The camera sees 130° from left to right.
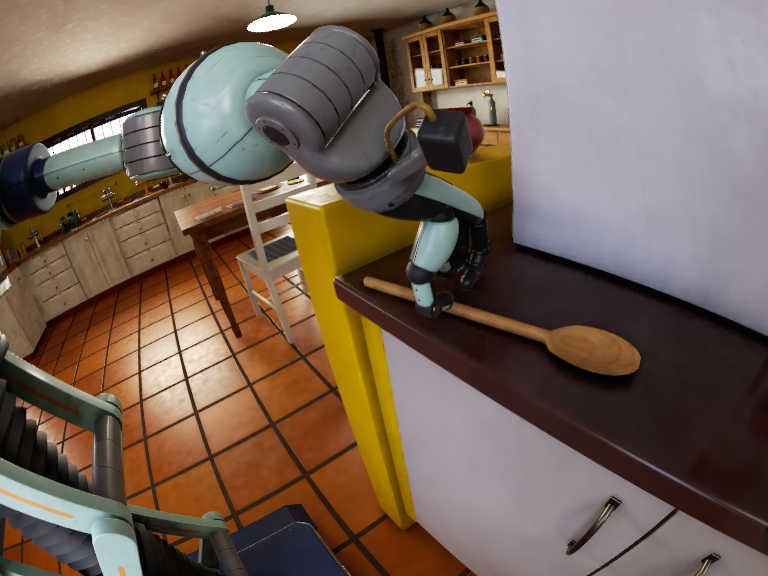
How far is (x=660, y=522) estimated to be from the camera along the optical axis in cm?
17.3

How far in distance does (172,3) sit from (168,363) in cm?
269.4

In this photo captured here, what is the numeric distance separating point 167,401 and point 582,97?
6.670 feet

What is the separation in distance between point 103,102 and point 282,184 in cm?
314.9

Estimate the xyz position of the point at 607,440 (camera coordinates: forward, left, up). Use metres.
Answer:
(0.172, -0.147, -0.100)

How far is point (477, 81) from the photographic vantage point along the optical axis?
3437mm

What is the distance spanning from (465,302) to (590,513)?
25.9 cm

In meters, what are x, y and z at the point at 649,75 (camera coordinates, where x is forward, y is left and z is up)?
(0.200, -0.247, 0.198)

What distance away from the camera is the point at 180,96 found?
0.173m

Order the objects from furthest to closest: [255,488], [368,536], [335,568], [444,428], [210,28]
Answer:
[210,28], [255,488], [368,536], [335,568], [444,428]

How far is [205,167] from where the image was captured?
0.671 feet

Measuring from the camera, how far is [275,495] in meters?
1.036

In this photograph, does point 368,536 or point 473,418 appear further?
point 368,536

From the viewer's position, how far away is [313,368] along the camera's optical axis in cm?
165.4

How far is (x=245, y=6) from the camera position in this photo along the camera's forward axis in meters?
2.140

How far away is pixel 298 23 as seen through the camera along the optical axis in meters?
3.038

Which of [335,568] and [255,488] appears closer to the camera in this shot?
[335,568]

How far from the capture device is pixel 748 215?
0.562 feet

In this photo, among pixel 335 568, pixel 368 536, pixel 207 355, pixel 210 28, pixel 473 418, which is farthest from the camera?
pixel 210 28

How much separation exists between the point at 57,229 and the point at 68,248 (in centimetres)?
68.7

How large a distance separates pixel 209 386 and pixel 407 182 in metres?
1.796

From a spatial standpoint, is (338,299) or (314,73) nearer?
(314,73)

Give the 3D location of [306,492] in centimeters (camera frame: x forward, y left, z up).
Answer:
(104.4, 28.0, -73.9)
